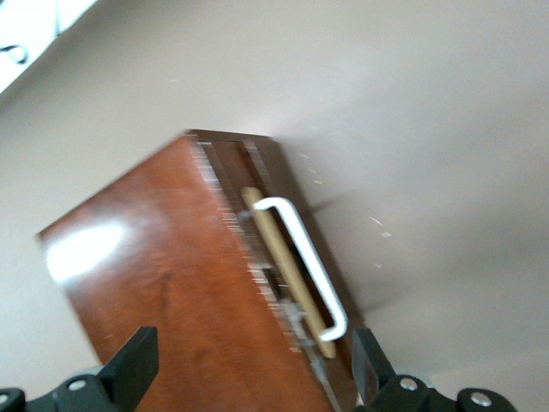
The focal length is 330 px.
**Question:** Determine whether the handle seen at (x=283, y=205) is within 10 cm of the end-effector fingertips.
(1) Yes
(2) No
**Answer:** 2

